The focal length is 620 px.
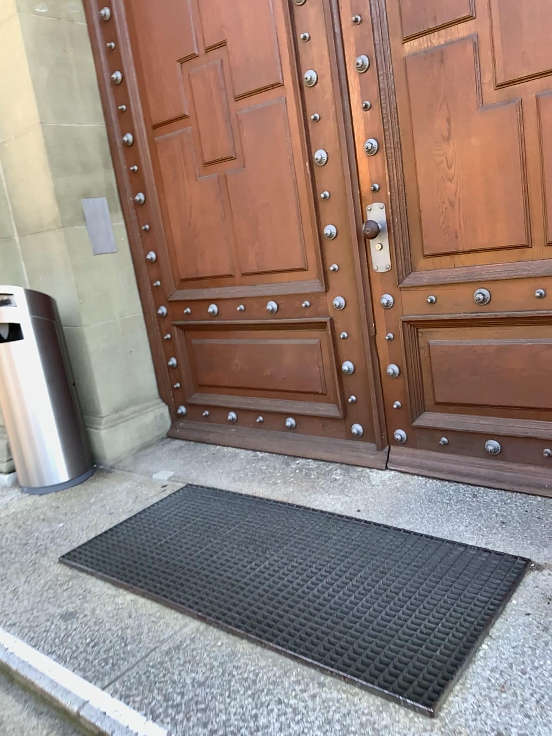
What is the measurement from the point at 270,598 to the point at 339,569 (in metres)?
0.25

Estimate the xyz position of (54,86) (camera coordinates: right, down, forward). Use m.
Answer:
(-1.10, -1.37, 3.07)

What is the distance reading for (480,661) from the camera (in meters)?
1.51

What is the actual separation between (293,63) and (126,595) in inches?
83.9

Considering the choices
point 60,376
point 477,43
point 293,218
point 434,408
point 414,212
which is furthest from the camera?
point 60,376

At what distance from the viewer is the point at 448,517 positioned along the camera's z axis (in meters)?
2.19

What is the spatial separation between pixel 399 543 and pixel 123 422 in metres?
1.85

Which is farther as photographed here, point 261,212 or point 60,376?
point 60,376

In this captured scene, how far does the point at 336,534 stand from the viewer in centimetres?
220

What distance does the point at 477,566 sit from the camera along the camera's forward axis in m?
1.89

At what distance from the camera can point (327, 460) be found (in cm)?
282

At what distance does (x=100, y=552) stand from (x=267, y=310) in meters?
1.31

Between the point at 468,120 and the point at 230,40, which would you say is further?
the point at 230,40

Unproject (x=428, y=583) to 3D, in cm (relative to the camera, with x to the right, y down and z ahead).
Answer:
(46, 67, 184)

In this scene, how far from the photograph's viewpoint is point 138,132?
10.5 ft

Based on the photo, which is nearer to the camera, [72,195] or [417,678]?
[417,678]

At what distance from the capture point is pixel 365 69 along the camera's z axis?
232 cm

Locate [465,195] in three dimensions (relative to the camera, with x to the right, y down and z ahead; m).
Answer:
(0.69, -0.59, 2.21)

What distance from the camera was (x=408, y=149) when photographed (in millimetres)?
2312

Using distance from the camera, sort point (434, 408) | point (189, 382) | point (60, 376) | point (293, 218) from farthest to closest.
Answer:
point (189, 382), point (60, 376), point (293, 218), point (434, 408)

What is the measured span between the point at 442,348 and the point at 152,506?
1408mm

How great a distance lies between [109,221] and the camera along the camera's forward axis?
3340 mm

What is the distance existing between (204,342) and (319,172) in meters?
1.14
